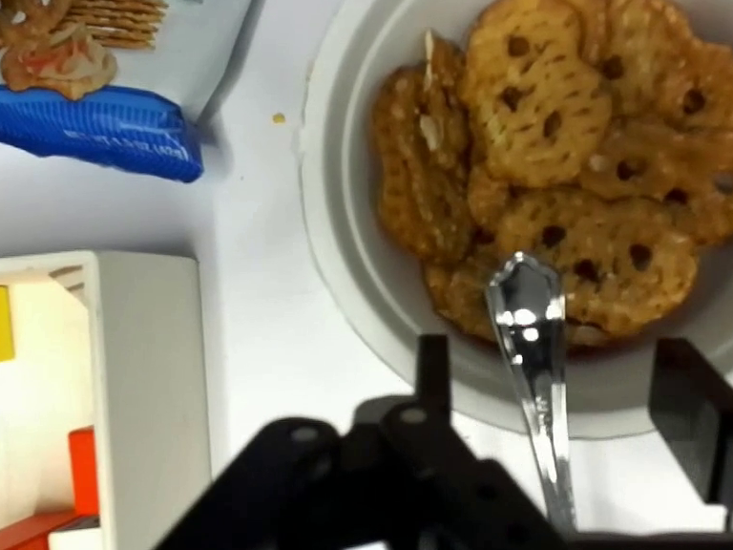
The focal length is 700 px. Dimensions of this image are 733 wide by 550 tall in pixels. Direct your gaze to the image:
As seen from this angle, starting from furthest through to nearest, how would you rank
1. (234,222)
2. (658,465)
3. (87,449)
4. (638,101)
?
(234,222)
(87,449)
(658,465)
(638,101)

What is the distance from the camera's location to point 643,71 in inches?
7.68

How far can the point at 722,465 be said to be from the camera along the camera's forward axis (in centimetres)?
12.6

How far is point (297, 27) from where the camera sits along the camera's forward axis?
266 millimetres

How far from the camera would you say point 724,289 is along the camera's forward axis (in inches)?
7.48

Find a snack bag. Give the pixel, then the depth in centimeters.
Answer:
(82,133), 26.0 centimeters

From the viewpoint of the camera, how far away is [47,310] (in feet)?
0.939

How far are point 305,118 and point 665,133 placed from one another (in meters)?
0.103

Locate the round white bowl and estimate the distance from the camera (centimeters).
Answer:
(328, 171), 20.9 centimeters

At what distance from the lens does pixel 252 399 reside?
0.268m

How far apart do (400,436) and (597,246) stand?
0.345ft

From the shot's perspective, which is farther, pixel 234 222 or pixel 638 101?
pixel 234 222

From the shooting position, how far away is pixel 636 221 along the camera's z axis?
0.637 ft

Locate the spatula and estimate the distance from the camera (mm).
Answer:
(534, 334), 183 mm

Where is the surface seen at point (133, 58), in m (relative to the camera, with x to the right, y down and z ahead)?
(-0.081, -0.076, 0.256)

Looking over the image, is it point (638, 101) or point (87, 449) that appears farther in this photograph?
point (87, 449)

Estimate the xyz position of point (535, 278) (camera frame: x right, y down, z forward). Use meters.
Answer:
(0.045, 0.001, 0.184)

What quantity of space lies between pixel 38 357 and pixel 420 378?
0.204m

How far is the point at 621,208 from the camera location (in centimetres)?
19.7

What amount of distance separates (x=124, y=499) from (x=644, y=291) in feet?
0.556
